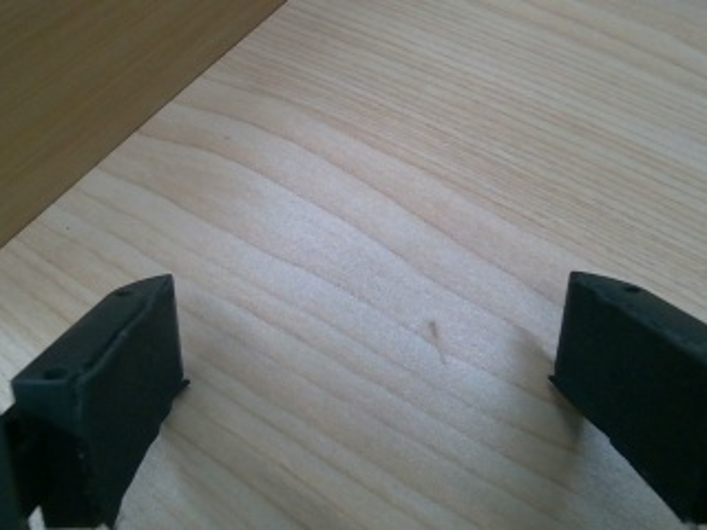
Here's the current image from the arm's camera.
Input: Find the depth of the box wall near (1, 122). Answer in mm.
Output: approx. 98 mm
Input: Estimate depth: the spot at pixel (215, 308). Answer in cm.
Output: approx. 10.8 cm
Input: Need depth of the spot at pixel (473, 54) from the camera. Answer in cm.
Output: approx. 15.3 cm
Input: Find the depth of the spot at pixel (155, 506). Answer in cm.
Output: approx. 8.7 cm
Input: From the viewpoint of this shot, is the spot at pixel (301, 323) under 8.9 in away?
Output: yep
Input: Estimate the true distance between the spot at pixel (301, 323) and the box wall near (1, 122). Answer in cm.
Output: approx. 7.8 cm
